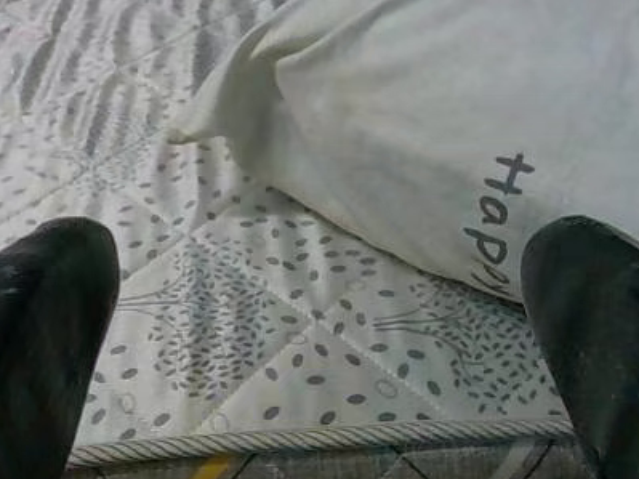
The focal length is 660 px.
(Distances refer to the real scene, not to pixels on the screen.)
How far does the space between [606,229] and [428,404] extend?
24.4cm

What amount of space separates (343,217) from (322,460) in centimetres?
13.9

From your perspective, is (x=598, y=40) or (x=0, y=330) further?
(x=598, y=40)

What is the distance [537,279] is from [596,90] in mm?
214

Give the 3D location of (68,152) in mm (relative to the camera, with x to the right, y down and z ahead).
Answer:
(-182, -63, 458)

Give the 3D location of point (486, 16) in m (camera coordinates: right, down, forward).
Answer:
(0.081, -0.109, 0.318)

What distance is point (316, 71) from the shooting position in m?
0.348

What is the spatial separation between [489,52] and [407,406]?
175mm

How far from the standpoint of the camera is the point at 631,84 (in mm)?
280

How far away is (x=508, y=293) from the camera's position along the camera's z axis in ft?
1.115

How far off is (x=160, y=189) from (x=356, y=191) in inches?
5.66

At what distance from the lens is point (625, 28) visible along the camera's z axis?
29.4 centimetres

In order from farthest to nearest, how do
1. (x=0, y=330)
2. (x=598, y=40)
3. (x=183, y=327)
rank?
1. (x=183, y=327)
2. (x=598, y=40)
3. (x=0, y=330)

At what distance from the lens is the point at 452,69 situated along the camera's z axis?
31.4cm

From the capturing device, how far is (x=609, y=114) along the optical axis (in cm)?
27.9

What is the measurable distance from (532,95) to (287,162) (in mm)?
150

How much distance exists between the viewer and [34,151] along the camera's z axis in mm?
460

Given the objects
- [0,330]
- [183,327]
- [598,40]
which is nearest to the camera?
[0,330]

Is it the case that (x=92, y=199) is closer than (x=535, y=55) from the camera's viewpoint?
No

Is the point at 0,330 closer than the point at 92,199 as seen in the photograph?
Yes

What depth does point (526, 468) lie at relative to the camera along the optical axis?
321 mm

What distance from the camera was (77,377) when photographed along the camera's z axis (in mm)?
86

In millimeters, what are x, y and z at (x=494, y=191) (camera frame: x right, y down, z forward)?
(79, -22, 301)
